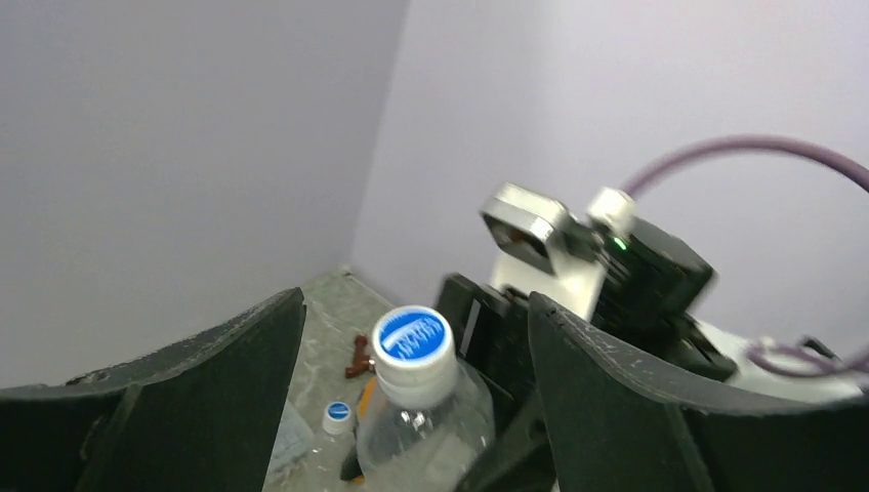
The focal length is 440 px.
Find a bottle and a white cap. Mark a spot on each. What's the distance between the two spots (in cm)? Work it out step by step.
Bottle: pixel (426, 425), depth ≈ 16.8 cm
White cap: pixel (411, 333), depth ≈ 16.2 cm
Gap across the image ≈ 3.7 cm
Depth gap = 16.8 − 16.2 = 0.6 cm
Distance = √(gap across the image² + depth gap²) = √(3.7² + 0.6²) = 3.7 cm
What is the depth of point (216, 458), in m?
0.09
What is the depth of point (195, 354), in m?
0.09
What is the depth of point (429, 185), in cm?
92.9
